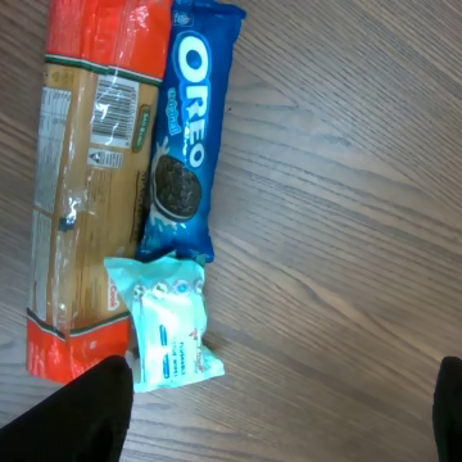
Splitting the image down the middle and listing items per half, on which half's list, left or right, does the orange cracker pack at column 109, row 34 appear?
Left.
If this photo were printed on thin paper and held up to a light, would the blue Oreo pack at column 194, row 84 look to the left or right of the orange cracker pack at column 109, row 34 when seen from the back?
Left.
Viewing the camera frame correctly, on which side of the gripper is the teal packet at column 161, row 286, right or left?
Left.
